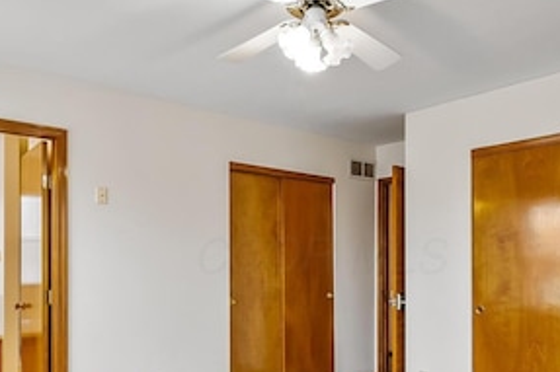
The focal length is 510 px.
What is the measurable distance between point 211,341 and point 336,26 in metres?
2.67

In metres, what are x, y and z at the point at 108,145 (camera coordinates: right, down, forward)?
(-1.14, -0.25, 3.60)

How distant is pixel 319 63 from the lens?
2026 mm

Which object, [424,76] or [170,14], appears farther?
[424,76]

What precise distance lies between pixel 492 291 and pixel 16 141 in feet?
14.1

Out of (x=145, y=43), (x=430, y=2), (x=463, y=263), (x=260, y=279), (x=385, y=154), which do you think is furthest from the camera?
(x=385, y=154)

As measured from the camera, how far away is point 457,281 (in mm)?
3567

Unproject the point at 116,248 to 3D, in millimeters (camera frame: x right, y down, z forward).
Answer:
(-1102, 451, 3541)

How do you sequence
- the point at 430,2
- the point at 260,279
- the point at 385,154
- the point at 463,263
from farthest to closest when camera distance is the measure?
the point at 385,154 > the point at 260,279 > the point at 463,263 > the point at 430,2

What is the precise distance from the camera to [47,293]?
10.9ft

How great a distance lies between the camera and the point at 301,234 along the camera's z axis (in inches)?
180

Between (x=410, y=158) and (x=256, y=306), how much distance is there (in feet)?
5.82

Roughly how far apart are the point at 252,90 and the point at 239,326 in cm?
187

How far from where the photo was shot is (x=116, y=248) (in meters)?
3.54

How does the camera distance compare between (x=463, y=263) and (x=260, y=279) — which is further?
(x=260, y=279)

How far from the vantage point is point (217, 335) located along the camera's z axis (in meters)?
3.93

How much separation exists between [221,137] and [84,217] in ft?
4.09

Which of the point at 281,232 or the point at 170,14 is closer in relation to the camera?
the point at 170,14

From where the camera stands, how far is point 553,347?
2963 mm

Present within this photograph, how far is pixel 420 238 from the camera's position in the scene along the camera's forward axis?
3.89 metres

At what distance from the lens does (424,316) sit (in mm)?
3763

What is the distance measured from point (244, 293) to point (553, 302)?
235 centimetres

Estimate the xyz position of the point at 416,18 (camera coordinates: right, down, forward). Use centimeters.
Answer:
(66, -77, 248)
